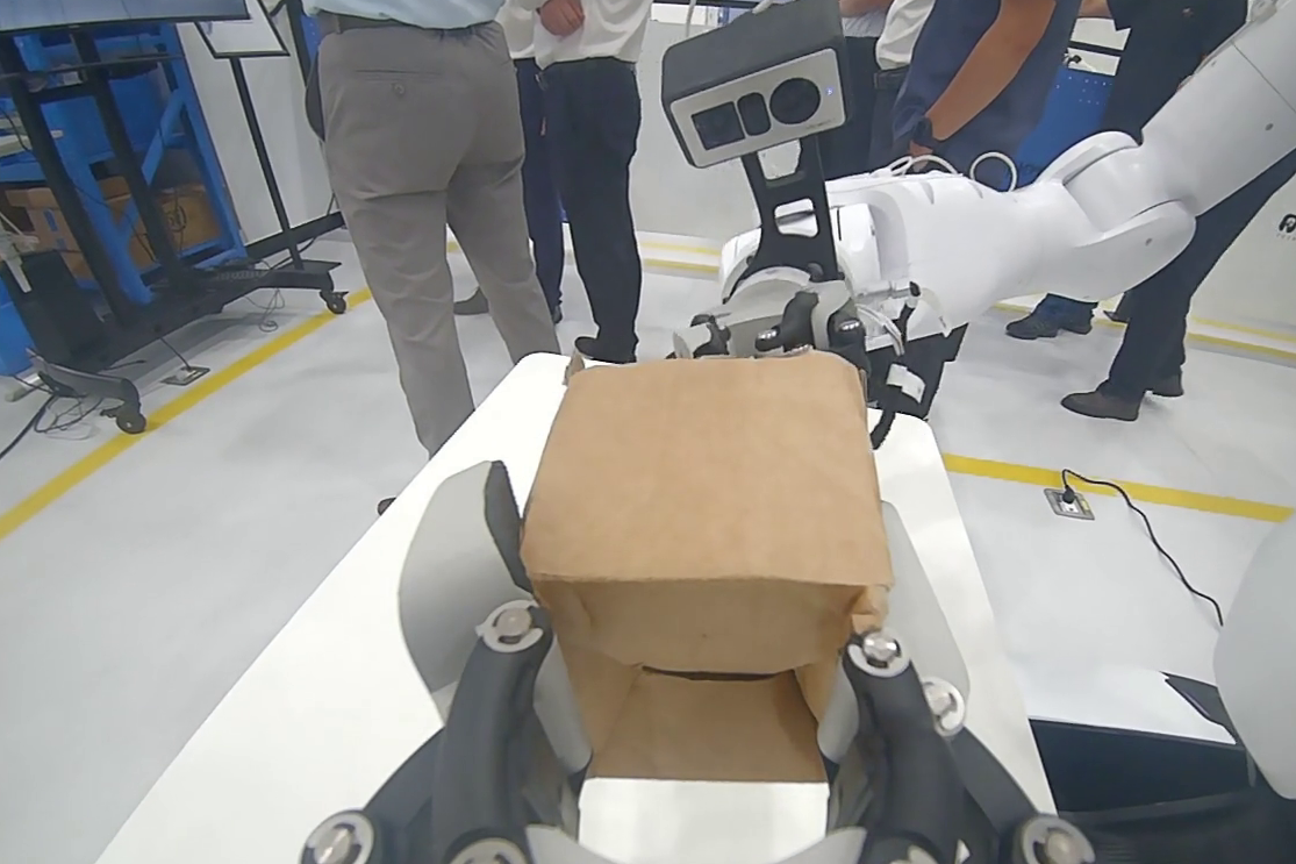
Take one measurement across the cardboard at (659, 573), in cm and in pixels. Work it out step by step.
True span ≈ 6.2 cm
Edge pixels: (532, 579), (889, 563)
Span in pixels = √((889 - 532)² + (579 - 563)²) = 357 px
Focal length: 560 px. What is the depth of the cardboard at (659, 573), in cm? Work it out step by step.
Depth = focal length · true span / span in pixels = 560 · 6.2 / 357 = 9.7 cm
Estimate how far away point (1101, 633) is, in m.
1.30
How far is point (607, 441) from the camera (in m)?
0.12
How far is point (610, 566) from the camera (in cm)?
9.6
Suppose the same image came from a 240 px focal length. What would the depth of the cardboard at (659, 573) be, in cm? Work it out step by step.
Depth = focal length · true span / span in pixels = 240 · 6.2 / 357 = 4.2 cm
